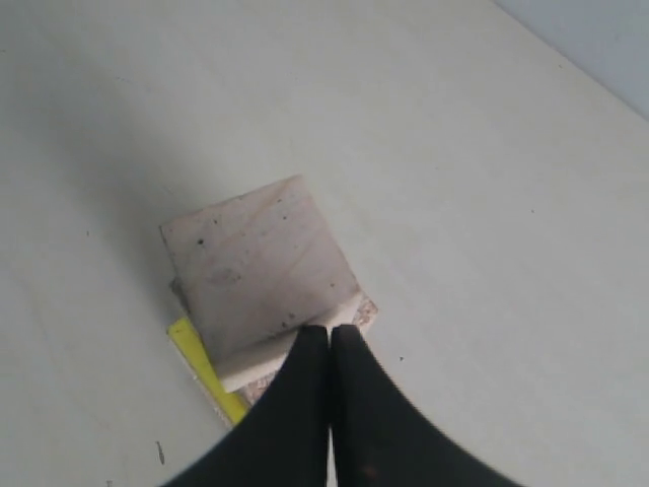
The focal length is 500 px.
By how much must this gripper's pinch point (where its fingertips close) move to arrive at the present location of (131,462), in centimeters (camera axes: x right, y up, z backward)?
(-11.8, -11.2, -18.7)

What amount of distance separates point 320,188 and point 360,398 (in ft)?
1.074

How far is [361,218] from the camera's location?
0.395m

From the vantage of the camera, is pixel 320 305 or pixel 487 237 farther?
pixel 487 237

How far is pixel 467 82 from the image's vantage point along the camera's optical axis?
47.4 cm

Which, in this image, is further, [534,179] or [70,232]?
[534,179]

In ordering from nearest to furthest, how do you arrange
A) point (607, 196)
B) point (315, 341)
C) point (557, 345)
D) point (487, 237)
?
point (315, 341) < point (557, 345) < point (487, 237) < point (607, 196)

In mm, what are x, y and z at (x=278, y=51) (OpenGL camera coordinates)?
(-42, 164, -477)

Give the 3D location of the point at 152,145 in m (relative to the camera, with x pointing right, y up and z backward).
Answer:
(-0.141, 0.065, -0.416)

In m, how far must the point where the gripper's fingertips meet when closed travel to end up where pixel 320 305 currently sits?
0.014

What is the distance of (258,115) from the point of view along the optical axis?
1.438 feet

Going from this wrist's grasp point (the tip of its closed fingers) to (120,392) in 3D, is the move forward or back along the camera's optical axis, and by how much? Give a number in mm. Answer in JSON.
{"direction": "forward", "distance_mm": 205}

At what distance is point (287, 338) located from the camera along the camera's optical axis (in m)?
0.120

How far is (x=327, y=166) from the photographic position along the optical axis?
16.38 inches

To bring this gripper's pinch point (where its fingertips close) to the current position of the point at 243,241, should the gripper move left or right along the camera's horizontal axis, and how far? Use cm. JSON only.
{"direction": "left", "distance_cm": 2.2}

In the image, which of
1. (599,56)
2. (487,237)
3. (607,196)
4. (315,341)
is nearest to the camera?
(315,341)

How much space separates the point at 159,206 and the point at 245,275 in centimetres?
29.0

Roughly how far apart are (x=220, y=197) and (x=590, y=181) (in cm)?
31.2

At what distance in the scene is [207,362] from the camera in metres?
0.196

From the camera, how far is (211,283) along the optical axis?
0.396 feet

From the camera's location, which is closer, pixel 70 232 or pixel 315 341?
pixel 315 341

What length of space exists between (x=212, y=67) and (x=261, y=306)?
39.0 centimetres

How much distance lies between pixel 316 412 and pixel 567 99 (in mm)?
479

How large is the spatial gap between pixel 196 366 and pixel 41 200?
26.3 centimetres

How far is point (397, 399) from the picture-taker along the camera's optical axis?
0.276ft

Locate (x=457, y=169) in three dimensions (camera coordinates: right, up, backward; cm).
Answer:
(11.4, 4.6, -42.5)

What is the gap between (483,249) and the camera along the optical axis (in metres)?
0.391
